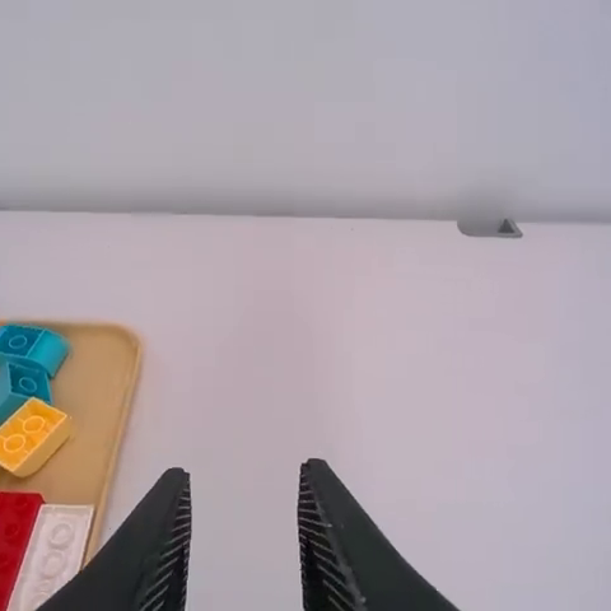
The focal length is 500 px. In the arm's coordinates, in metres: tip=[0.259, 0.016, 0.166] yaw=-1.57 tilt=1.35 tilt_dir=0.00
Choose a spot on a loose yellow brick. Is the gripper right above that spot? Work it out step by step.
Loose yellow brick: pixel (27, 437)
Going straight down, the gripper lands: below the picture
Offset right in the picture ≈ -0.139 m
Offset up in the picture ≈ 0.144 m
Picture right, in the arm's axes = (cos(yaw), sin(yaw)) = (cos(-1.57), sin(-1.57)) = (0.001, -1.000)
Picture up, in the arm's axes = (-sin(yaw), cos(yaw)) = (1.000, 0.001)
Move = offset right × picture right + offset up × picture up = -0.139 × (0.001, -1.000) + 0.144 × (1.000, 0.001) = (0.144, 0.139) m
Target = tip + move = (0.259, 0.016) + (0.144, 0.139) = (0.403, 0.155) m
Length of the move = √(0.144² + 0.139²) = 0.200 m
Lined up (within 0.02 m)? 0.200 ≥ 0.02, so no
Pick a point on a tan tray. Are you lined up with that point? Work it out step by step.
Tan tray: pixel (127, 368)
Going straight down, the gripper lands: below the picture
Offset right in the picture ≈ -0.090 m
Offset up in the picture ≈ 0.221 m
Picture right, in the arm's axes = (cos(yaw), sin(yaw)) = (cos(-1.57), sin(-1.57)) = (0.001, -1.000)
Picture up, in the arm's axes = (-sin(yaw), cos(yaw)) = (1.000, 0.001)
Move = offset right × picture right + offset up × picture up = -0.090 × (0.001, -1.000) + 0.221 × (1.000, 0.001) = (0.221, 0.090) m
Target = tip + move = (0.259, 0.016) + (0.221, 0.090) = (0.480, 0.106) m
Length of the move = √(0.221² + 0.090²) = 0.239 m
Lined up (within 0.02 m)? 0.239 ≥ 0.02, so no
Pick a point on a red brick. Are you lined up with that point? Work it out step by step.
Red brick: pixel (0, 547)
Going straight down, the gripper lands: below the picture
Offset right in the picture ≈ -0.133 m
Offset up in the picture ≈ 0.076 m
Picture right, in the arm's axes = (cos(yaw), sin(yaw)) = (cos(-1.57), sin(-1.57)) = (0.001, -1.000)
Picture up, in the arm's axes = (-sin(yaw), cos(yaw)) = (1.000, 0.001)
Move = offset right × picture right + offset up × picture up = -0.133 × (0.001, -1.000) + 0.076 × (1.000, 0.001) = (0.076, 0.133) m
Target = tip + move = (0.259, 0.016) + (0.076, 0.133) = (0.335, 0.149) m
Length of the move = √(0.076² + 0.133²) = 0.153 m
Lined up (within 0.02 m)? 0.153 ≥ 0.02, so no
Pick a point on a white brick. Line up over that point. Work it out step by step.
White brick: pixel (54, 560)
Going straight down, the gripper lands: below the picture
Offset right in the picture ≈ -0.105 m
Offset up in the picture ≈ 0.073 m
Picture right, in the arm's axes = (cos(yaw), sin(yaw)) = (cos(-1.57), sin(-1.57)) = (0.001, -1.000)
Picture up, in the arm's axes = (-sin(yaw), cos(yaw)) = (1.000, 0.001)
Move = offset right × picture right + offset up × picture up = -0.105 × (0.001, -1.000) + 0.073 × (1.000, 0.001) = (0.073, 0.105) m
Target = tip + move = (0.259, 0.016) + (0.073, 0.105) = (0.332, 0.121) m
Length of the move = √(0.073² + 0.105²) = 0.128 m
Lined up before the move (within 0.02 m)? 0.128 ≥ 0.02, so no
